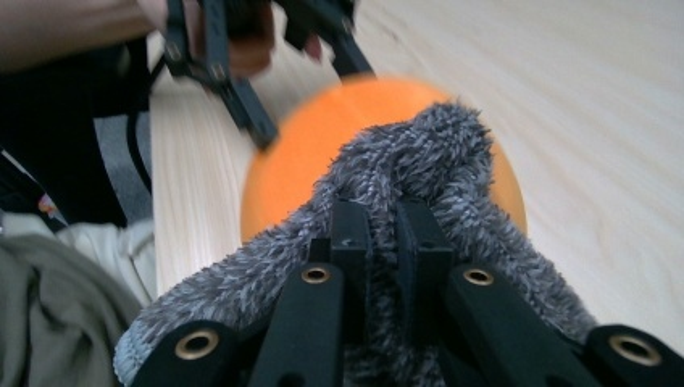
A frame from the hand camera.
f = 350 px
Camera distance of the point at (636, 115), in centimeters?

26

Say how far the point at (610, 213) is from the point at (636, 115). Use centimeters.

11

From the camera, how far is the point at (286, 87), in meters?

0.33

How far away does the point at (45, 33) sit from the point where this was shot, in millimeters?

267

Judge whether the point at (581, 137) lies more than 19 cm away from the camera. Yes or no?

Yes

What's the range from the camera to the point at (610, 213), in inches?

8

